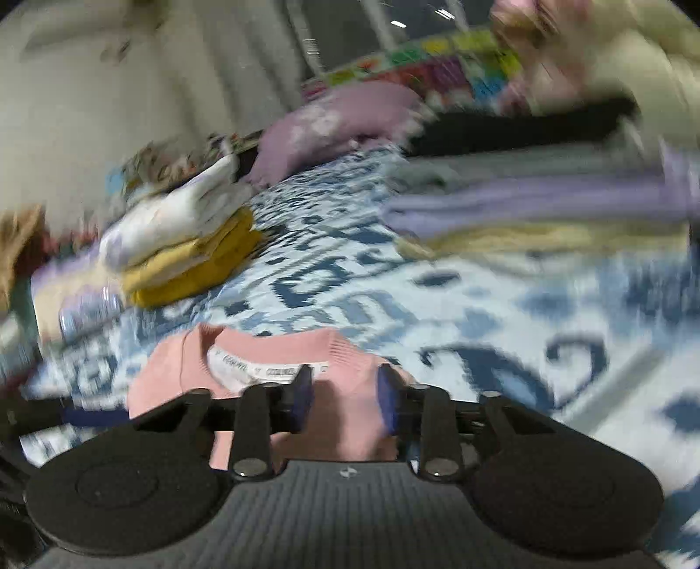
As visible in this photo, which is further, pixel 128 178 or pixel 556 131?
pixel 128 178

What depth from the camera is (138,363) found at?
11.62 inches

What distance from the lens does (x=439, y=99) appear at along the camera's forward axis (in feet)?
4.25

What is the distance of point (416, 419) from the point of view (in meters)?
0.09

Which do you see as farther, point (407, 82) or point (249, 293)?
point (407, 82)

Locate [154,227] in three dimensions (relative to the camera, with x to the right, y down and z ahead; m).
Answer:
(-0.242, -0.088, 0.353)

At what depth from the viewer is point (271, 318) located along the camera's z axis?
0.28m

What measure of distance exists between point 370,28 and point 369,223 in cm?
147.7

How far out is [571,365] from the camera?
0.454ft

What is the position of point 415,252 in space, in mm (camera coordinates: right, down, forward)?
(60, -40, 282)

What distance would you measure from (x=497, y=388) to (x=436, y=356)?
0.145ft

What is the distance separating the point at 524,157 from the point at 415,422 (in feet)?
0.73

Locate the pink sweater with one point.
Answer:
(341, 363)

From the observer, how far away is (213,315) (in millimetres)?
331

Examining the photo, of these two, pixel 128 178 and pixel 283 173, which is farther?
pixel 128 178

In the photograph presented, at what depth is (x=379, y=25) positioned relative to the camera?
1177 mm

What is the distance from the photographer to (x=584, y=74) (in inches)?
14.90

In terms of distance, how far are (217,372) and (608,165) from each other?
0.30 meters
